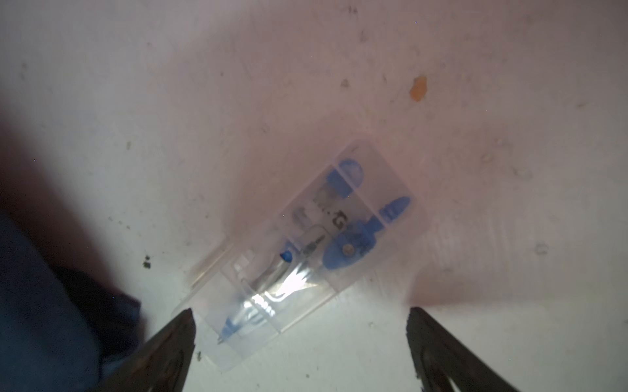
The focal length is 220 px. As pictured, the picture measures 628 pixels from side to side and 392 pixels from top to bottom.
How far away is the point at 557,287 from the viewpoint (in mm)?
91

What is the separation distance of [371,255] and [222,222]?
74mm

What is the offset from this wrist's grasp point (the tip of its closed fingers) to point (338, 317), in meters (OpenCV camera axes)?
(0.016, 0.008, 0.019)

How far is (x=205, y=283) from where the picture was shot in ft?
0.402

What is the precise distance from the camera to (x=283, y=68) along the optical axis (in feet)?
0.290

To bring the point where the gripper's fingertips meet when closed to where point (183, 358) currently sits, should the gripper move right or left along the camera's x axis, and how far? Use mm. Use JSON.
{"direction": "left", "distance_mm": 49}

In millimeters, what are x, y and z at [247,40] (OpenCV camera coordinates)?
(-24, -58, 88)

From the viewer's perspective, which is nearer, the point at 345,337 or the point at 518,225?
the point at 518,225

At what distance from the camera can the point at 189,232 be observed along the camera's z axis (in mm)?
115

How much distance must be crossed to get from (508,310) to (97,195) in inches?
8.23

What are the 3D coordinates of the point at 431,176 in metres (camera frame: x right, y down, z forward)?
(0.051, -0.007, 0.089)

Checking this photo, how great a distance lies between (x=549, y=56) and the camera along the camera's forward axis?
0.240 ft

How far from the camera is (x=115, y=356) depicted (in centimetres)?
12.3

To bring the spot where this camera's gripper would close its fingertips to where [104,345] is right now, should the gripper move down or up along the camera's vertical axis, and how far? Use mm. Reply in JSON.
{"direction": "down", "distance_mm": 29}

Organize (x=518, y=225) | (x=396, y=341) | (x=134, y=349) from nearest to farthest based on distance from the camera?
(x=518, y=225)
(x=396, y=341)
(x=134, y=349)

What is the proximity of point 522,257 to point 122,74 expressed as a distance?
0.188 metres

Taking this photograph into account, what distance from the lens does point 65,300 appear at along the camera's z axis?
4.43 inches

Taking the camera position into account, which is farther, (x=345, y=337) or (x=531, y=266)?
(x=345, y=337)

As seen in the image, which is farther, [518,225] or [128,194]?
[128,194]

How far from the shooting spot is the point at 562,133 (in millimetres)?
78

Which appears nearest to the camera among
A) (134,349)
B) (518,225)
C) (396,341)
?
(518,225)

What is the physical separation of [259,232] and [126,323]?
105 mm

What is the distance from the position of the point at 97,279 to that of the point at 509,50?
0.227 metres

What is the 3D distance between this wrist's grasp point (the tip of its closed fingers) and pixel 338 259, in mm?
28

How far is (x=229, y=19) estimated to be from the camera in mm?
87

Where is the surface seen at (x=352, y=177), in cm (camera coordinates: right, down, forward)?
(1.9, -0.7, 9.5)
